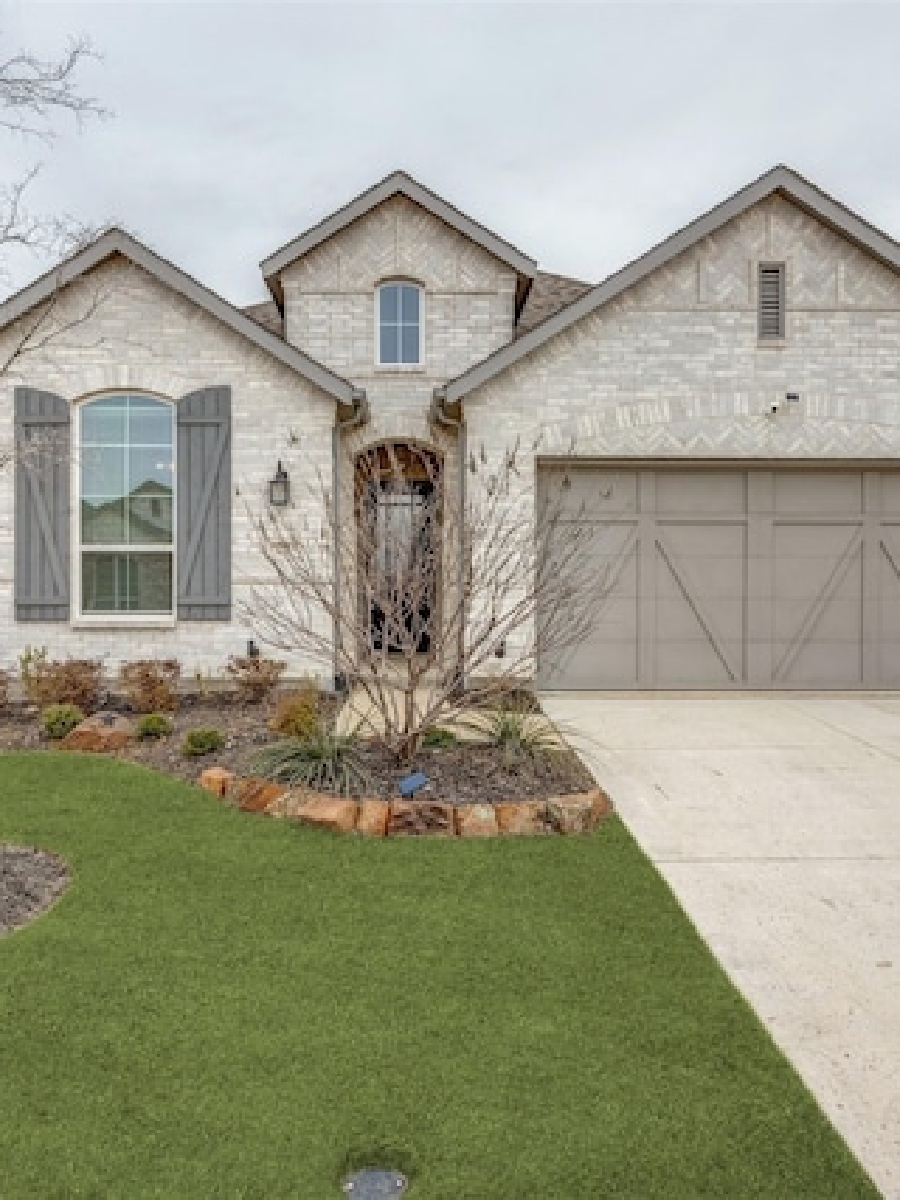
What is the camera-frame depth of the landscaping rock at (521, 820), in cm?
537.5
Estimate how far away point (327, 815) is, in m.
5.44
